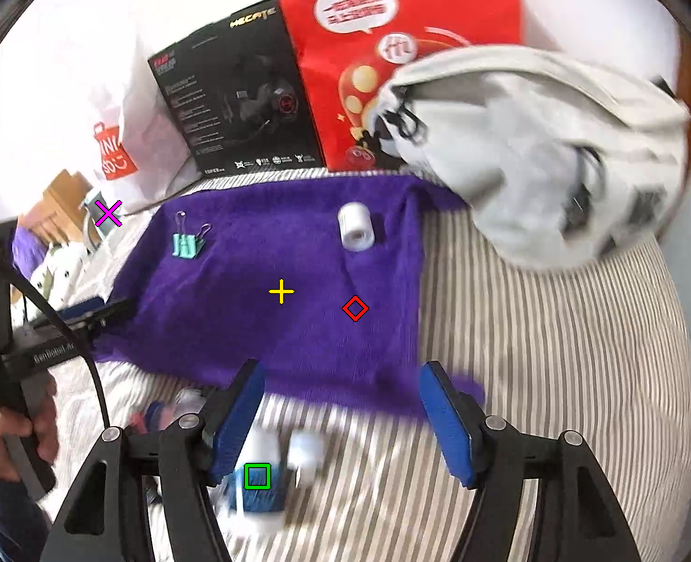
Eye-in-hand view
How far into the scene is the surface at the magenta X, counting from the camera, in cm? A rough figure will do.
44 cm.
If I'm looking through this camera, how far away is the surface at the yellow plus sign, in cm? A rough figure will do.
25 cm.
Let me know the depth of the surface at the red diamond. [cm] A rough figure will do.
22 cm.
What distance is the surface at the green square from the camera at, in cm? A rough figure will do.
14 cm.
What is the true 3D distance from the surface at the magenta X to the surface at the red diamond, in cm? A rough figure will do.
59 cm.
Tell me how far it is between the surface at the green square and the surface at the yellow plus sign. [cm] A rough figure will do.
15 cm.
